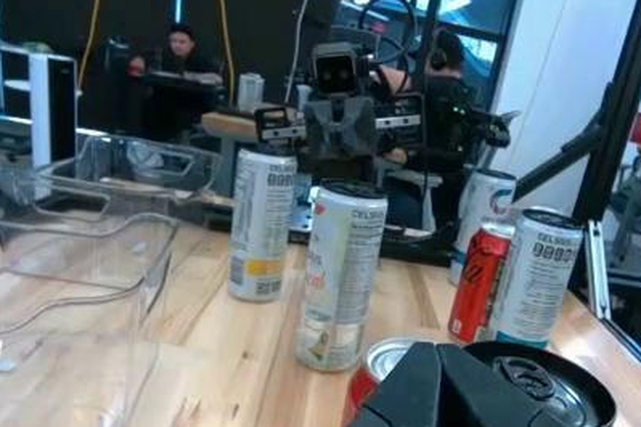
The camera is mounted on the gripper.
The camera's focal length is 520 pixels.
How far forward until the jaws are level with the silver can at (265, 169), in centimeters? About 35.6 cm, forward only.
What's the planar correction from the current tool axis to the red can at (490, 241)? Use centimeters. You'd move 8.7 cm to the right and 8.2 cm down.
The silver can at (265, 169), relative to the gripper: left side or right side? That's left.
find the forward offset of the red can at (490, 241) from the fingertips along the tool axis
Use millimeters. 383 mm or so.
